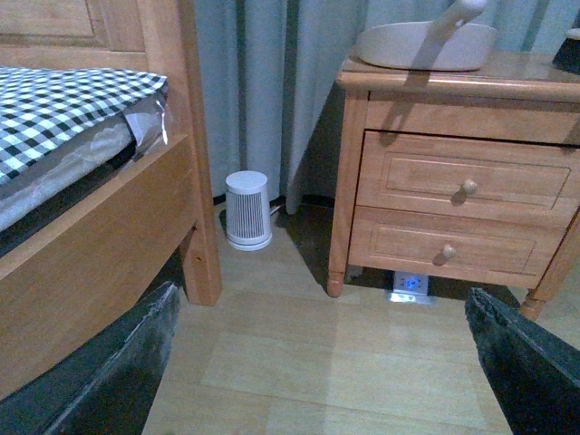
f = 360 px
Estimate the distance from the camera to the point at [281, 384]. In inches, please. 25.7 inches
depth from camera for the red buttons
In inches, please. red buttons not found
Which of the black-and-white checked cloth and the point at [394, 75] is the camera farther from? the point at [394, 75]
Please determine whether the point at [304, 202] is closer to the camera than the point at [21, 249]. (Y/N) N
